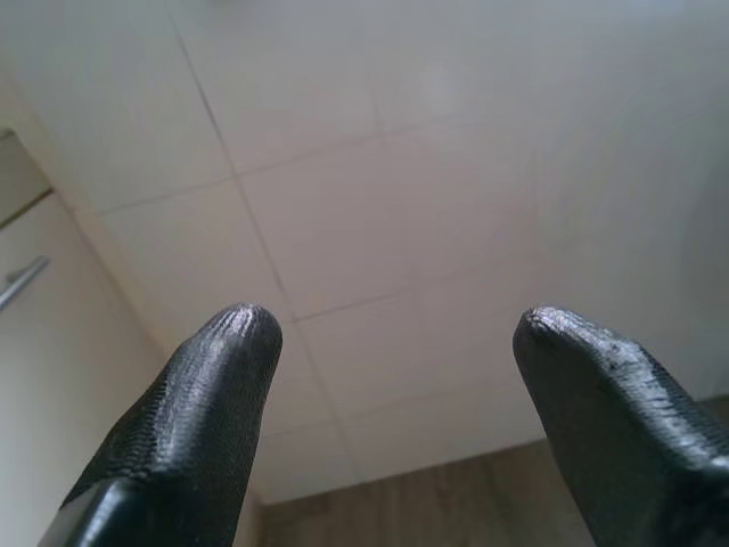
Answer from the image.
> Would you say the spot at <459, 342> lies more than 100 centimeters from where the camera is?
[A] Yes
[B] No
[B]
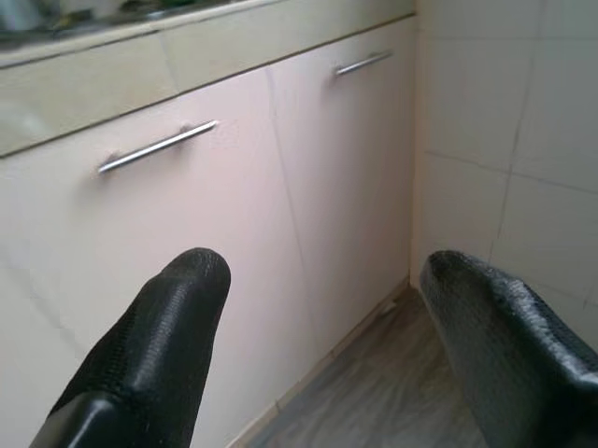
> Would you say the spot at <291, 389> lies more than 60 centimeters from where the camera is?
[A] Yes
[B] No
[A]
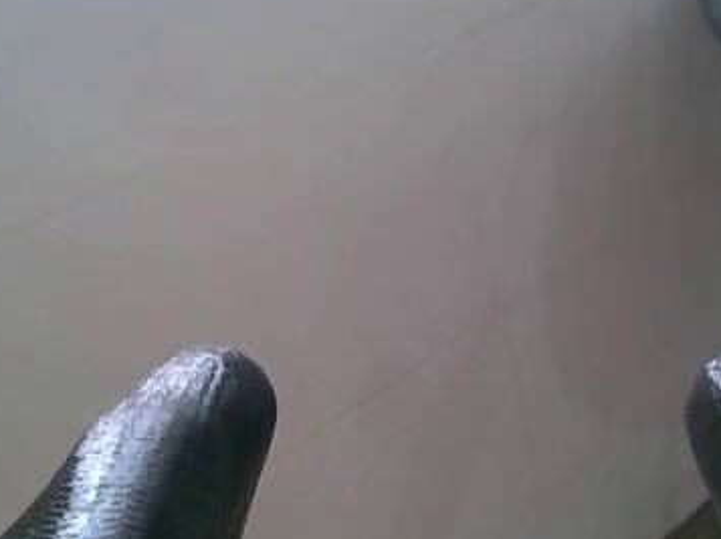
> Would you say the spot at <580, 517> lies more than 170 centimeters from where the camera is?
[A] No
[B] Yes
[A]
